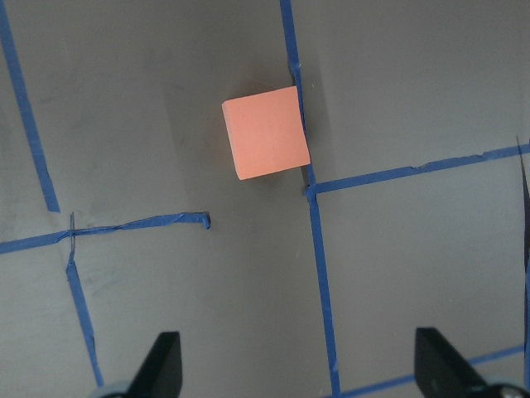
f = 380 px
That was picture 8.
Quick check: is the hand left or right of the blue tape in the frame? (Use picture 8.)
right

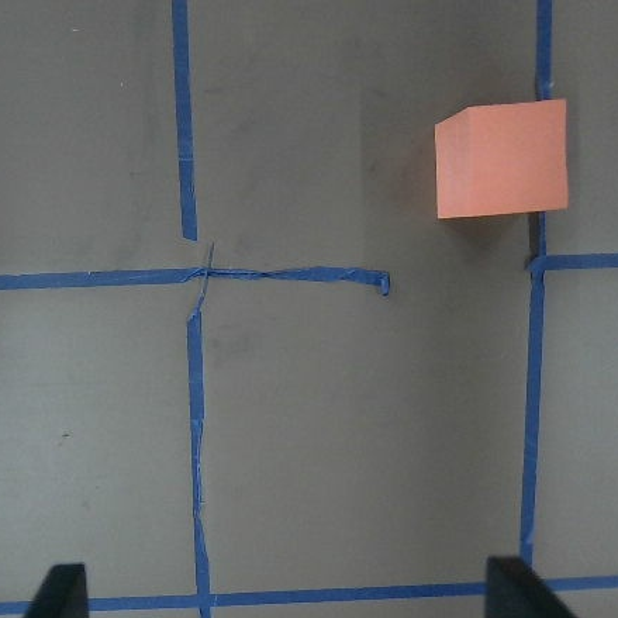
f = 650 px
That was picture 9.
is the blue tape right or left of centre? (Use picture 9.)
left

